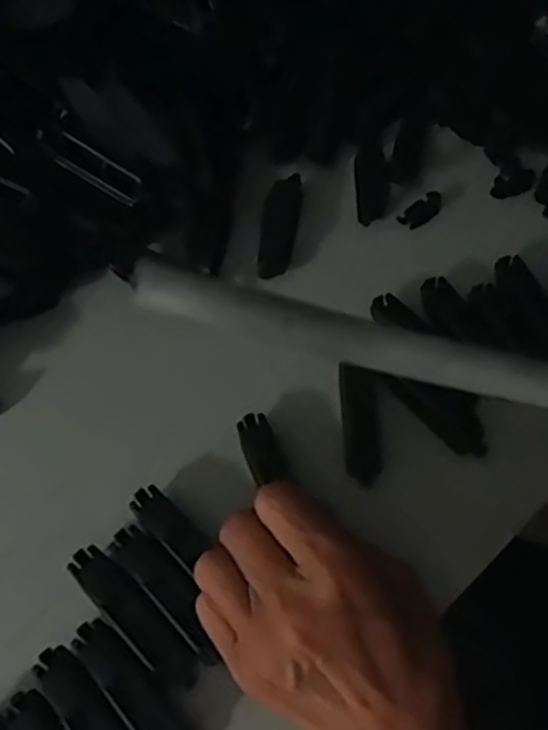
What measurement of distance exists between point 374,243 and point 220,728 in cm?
26.8

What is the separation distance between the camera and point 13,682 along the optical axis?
318mm

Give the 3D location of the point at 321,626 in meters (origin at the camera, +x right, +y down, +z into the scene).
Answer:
(0.017, 0.094, 0.263)

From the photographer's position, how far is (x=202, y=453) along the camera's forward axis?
0.369 m

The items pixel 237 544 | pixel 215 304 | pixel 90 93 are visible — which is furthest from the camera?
pixel 90 93

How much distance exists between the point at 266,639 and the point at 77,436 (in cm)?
15.5

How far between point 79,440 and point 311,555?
6.08 inches

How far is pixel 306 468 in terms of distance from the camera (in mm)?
365

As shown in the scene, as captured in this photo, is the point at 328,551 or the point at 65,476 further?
the point at 65,476

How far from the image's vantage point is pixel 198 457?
368 mm

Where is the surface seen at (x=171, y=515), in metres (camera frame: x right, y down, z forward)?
(-0.049, 0.071, 0.353)

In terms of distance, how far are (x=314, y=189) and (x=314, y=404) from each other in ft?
0.495

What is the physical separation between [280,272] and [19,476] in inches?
6.96

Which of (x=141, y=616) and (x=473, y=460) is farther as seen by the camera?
(x=473, y=460)

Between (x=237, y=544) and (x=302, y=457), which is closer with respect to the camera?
(x=237, y=544)

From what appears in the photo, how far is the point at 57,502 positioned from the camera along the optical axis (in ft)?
1.172

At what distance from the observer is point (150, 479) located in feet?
1.188

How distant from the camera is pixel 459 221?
432 mm

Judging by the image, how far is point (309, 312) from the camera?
0.266 meters

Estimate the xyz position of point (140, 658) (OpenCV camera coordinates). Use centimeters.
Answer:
(-5.6, 12.3, 31.4)

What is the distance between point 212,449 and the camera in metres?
0.369

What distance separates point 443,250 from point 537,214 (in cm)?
6.7

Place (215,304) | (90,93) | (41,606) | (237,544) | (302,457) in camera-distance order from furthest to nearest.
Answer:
(90,93)
(302,457)
(41,606)
(237,544)
(215,304)
